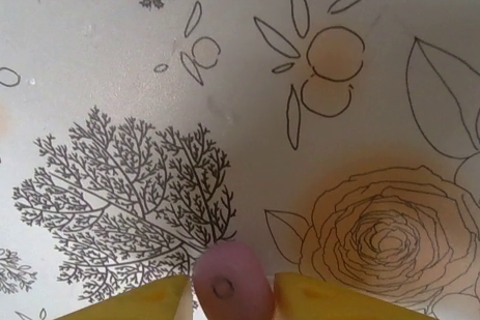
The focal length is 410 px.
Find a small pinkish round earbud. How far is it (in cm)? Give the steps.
Location: (232, 289)
Edges: (202, 308), (266, 276)
Size in pixels = sqrt((266 - 202)^2 + (308 - 276)^2) = 72 px
Physical size: about 1.6 cm
Depth = focal length * physical size / size in pixels = 410 * 1.6 / 72 = 9.1 cm
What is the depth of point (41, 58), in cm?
8.5
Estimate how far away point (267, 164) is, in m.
0.09
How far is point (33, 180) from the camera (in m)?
0.10
